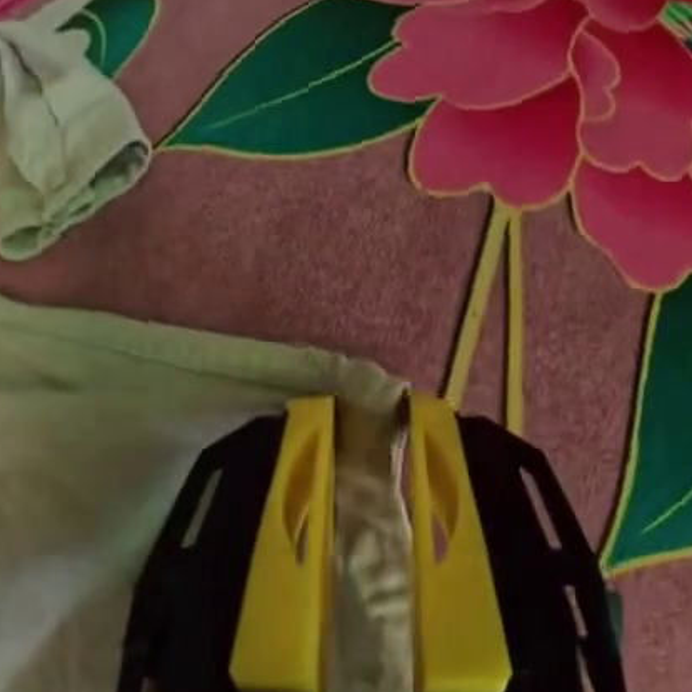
Q: what depth is the spot at [382, 2] at
A) 10 cm B) 6 cm C) 29 cm D) 17 cm
A: C) 29 cm
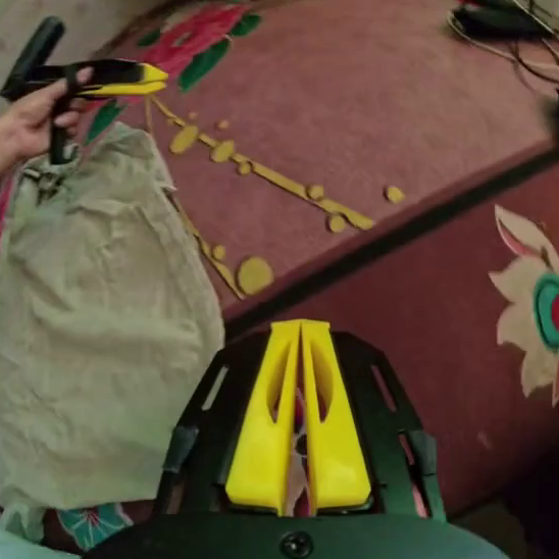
Q: what depth is the spot at [136, 340] at
A) 42 cm B) 27 cm
A: B) 27 cm
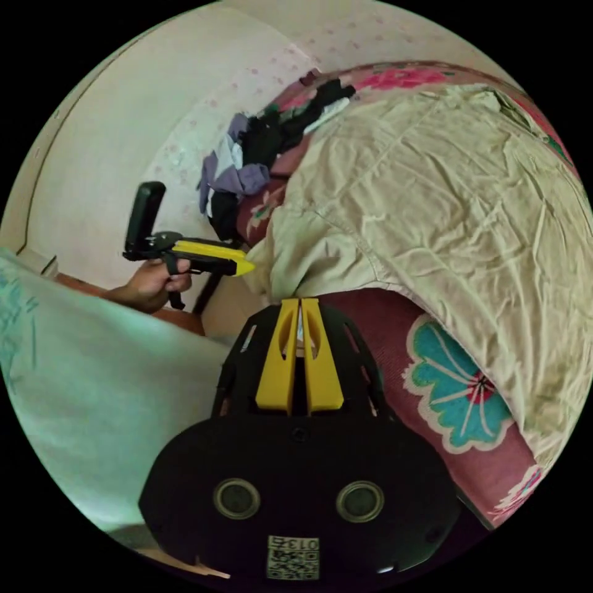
Q: what depth is the spot at [270, 201] at
A) 40 cm B) 19 cm C) 174 cm D) 83 cm
A: A) 40 cm
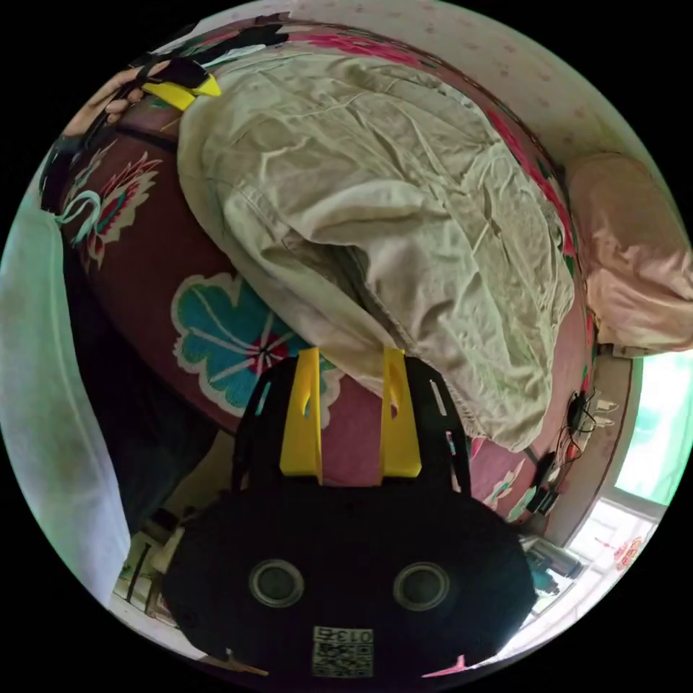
Q: what depth is the spot at [424, 494] at
A) 5 cm B) 2 cm
A: A) 5 cm
